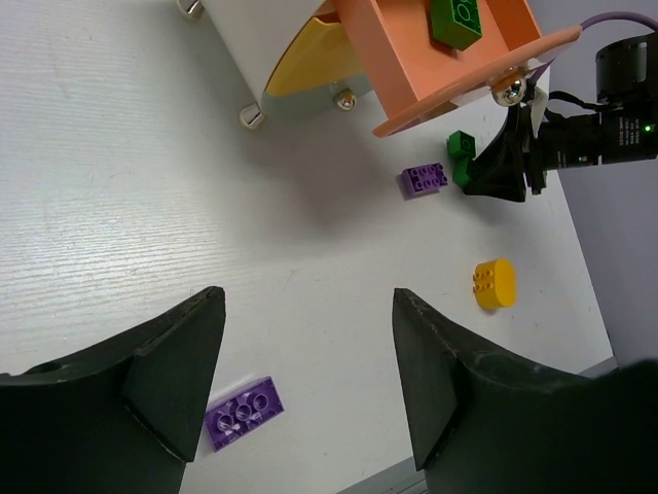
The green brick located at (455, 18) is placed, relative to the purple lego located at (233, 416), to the right in this shot.
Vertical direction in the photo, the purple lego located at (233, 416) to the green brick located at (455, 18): up.
